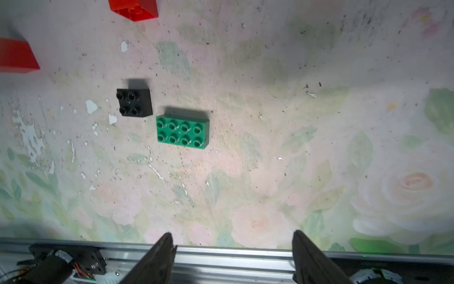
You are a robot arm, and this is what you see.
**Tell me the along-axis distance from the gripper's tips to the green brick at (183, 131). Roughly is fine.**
0.12 meters

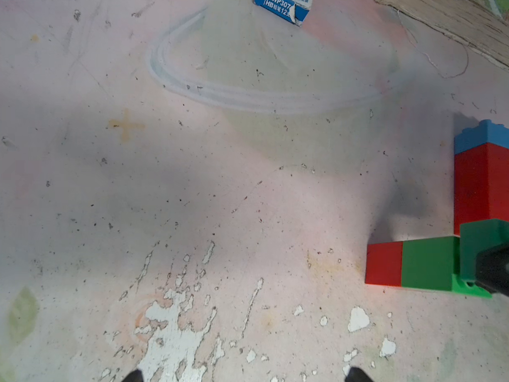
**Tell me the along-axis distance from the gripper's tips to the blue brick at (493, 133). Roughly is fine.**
0.20 meters

